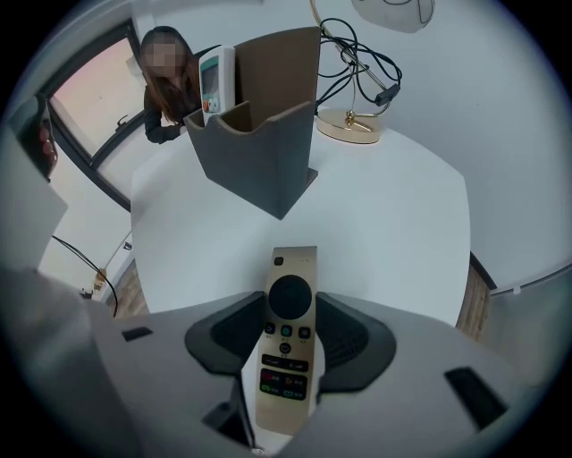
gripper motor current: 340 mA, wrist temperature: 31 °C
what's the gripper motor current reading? the gripper motor current is 340 mA.
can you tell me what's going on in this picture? a wrist or gripper camera looks over a white table with a grey box, some tangled black cables and a gold remote between the gripper's jaws, while a person with a blurred face is in the background.
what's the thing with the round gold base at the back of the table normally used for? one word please lighting
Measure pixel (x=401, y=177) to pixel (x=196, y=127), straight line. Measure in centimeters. 30.2 centimetres
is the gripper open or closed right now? partly open, around the remote
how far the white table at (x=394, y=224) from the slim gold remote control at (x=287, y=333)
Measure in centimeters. 16.2 centimetres
